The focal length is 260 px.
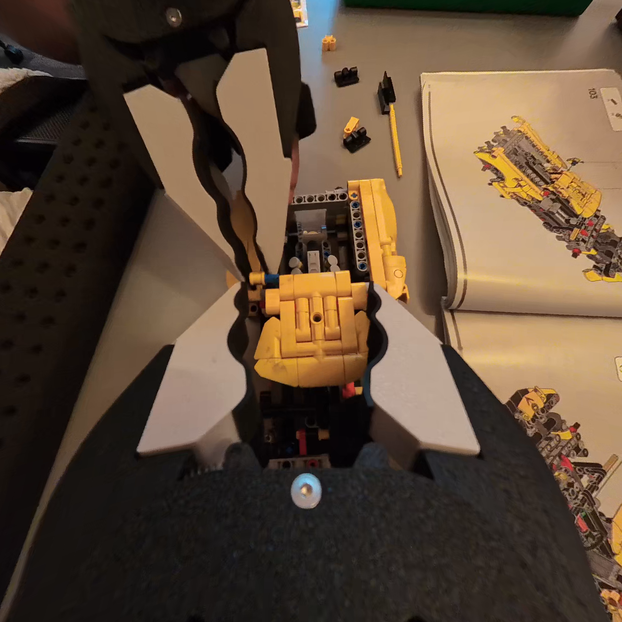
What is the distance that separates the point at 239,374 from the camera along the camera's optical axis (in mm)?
79

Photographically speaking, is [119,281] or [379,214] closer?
[379,214]

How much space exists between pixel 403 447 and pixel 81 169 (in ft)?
1.09

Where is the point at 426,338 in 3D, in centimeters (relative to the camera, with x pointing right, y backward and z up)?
(4.1, -9.3, -1.0)

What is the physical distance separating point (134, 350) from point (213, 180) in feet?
0.50

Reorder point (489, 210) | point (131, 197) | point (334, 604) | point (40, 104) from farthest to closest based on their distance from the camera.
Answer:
point (40, 104), point (131, 197), point (489, 210), point (334, 604)

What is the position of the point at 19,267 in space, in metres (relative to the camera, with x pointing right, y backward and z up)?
(-0.238, -0.213, 0.036)

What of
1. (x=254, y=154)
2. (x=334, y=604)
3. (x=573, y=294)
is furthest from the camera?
(x=573, y=294)

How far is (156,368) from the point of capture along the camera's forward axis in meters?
0.08

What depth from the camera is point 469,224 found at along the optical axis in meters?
0.20

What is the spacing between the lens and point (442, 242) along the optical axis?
21.0cm

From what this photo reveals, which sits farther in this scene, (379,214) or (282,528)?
(379,214)

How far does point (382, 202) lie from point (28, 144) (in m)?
0.42

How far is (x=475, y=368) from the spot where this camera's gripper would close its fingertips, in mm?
130

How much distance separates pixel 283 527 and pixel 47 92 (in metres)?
0.50

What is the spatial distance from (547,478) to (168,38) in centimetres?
18.9

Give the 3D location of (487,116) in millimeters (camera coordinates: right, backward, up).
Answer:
(173, -255, 190)

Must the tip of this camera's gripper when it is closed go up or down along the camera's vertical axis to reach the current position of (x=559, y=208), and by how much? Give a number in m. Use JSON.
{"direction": "up", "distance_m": 0.068}

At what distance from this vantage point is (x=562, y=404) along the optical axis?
0.569 feet

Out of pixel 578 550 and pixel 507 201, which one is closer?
pixel 578 550

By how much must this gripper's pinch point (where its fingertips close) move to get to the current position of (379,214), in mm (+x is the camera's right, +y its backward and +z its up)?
(48, -29, 52)

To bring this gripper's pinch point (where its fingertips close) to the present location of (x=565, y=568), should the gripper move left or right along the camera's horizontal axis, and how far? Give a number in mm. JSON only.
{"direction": "right", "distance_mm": 43}

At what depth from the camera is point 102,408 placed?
19.8cm

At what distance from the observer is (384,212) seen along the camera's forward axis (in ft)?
0.60

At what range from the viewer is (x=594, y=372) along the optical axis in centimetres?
17.4

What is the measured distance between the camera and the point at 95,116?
0.839 ft

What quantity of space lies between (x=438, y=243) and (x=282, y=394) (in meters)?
0.18
